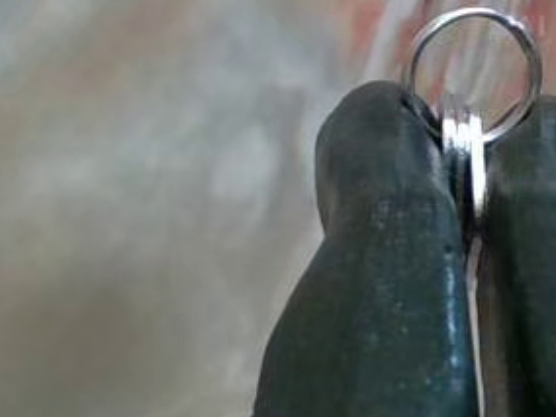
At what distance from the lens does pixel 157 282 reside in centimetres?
18.2

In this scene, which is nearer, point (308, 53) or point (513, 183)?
point (513, 183)

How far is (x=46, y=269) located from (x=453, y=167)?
92 millimetres

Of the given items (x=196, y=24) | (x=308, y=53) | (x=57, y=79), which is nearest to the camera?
(x=57, y=79)

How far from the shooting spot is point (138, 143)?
16.3 cm

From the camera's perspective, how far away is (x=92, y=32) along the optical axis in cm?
14.4

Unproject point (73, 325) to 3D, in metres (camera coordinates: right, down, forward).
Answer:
(-0.039, 0.022, 0.165)

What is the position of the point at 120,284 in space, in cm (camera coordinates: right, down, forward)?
(-3.1, 1.5, 17.3)

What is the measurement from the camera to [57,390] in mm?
168

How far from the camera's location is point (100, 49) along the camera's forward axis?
0.147 metres

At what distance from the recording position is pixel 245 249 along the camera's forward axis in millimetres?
208

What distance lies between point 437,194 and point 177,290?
11.9 centimetres

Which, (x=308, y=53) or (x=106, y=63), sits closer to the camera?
(x=106, y=63)

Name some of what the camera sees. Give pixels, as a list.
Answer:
- key ring [472,59]

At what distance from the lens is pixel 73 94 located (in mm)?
146

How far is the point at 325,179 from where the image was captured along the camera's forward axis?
9.1 centimetres
